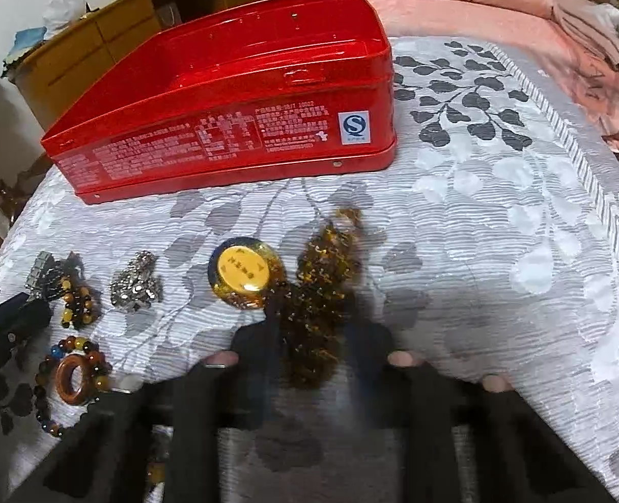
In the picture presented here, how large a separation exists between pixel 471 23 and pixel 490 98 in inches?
19.35

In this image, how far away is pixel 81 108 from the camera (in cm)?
19.3

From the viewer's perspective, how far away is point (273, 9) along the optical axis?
259 millimetres

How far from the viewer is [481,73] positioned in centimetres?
21.6

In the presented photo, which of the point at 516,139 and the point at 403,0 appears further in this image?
the point at 403,0

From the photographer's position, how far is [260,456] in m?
0.10

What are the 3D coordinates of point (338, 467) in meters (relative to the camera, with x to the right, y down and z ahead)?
(0.010, 0.077, 0.092)

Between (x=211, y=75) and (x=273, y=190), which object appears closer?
(x=273, y=190)

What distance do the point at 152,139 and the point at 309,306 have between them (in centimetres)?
12.7

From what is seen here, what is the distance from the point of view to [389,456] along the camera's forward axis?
0.298 feet

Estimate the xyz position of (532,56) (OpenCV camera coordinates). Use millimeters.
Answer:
(450, -378, 412)

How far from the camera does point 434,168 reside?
16.1 centimetres

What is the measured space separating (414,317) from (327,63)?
4.43 inches

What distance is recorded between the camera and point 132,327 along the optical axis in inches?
5.43

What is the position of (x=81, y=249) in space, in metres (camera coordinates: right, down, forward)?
(-0.162, 0.002, 0.179)

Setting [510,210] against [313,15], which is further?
[313,15]

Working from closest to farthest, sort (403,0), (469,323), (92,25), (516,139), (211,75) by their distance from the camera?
(469,323)
(516,139)
(211,75)
(403,0)
(92,25)

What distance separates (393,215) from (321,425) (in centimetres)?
10.1

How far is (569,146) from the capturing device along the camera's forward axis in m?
0.15

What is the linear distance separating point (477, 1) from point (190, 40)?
28.31 inches

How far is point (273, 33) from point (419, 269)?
30.4 centimetres

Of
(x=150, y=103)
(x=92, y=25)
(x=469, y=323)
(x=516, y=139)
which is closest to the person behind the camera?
(x=469, y=323)

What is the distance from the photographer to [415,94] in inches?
8.09
